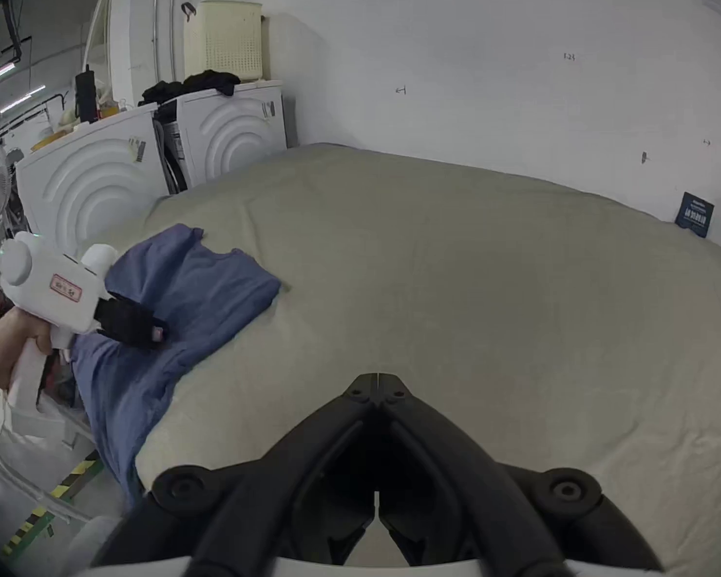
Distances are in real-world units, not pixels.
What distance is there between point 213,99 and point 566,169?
1379mm

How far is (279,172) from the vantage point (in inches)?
32.43

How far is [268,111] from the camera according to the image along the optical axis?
42.40 inches

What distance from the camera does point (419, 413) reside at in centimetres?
8.2

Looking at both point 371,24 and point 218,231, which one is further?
point 371,24

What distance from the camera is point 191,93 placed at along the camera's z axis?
740 millimetres

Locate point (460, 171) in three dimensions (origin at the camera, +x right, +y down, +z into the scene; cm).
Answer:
(32.2, -37.5, 79.8)

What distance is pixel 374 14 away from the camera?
748 mm

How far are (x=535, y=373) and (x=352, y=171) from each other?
736 millimetres

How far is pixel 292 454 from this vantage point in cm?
6.5

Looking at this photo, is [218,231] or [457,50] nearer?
[218,231]

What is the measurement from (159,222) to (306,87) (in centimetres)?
102.5

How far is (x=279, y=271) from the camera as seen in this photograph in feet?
1.347

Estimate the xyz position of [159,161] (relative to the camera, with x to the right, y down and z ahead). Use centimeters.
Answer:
(-74.7, -43.3, 76.7)

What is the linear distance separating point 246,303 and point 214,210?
16.42 inches

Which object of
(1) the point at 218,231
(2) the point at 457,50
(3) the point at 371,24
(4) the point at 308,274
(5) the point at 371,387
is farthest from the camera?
(3) the point at 371,24

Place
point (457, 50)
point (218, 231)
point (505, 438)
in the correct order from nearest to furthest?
point (505, 438)
point (218, 231)
point (457, 50)

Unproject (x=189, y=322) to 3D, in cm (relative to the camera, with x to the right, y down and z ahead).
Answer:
(-22.9, 5.1, 32.8)

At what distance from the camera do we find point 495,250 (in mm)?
423

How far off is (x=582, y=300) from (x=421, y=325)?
0.810 ft

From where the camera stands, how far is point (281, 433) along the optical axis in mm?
226

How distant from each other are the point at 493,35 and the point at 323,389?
3.683ft

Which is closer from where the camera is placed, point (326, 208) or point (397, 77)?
point (326, 208)
